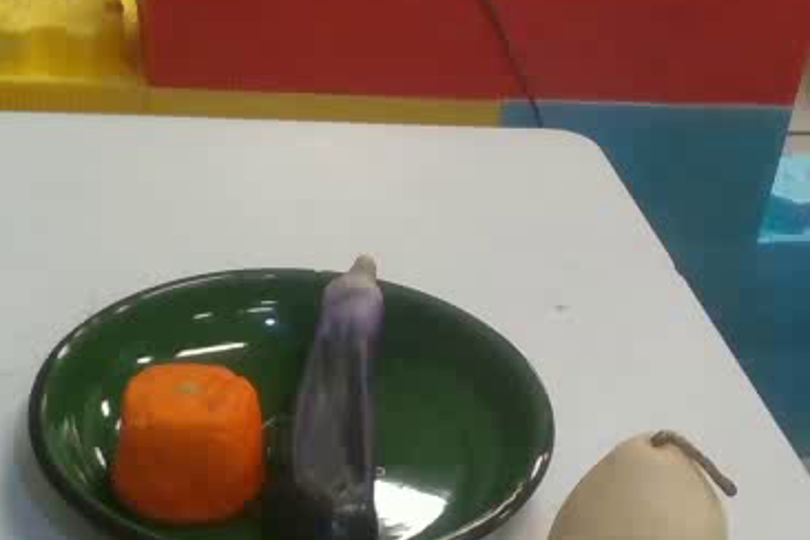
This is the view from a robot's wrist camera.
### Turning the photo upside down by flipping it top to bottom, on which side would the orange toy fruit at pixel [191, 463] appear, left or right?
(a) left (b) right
(a) left

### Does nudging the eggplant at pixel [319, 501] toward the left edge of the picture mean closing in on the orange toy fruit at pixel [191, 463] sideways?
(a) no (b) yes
(b) yes

